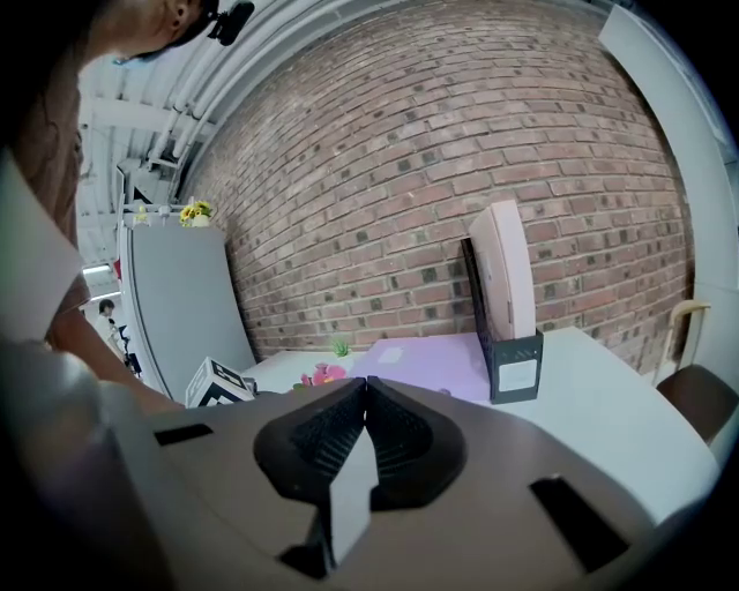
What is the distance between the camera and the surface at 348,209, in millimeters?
568 mm.
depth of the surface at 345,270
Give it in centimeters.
61.8 cm.
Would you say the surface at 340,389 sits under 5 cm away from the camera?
No.
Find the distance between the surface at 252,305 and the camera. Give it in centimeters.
89.3 cm.
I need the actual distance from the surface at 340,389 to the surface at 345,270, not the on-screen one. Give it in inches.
21.6 in.
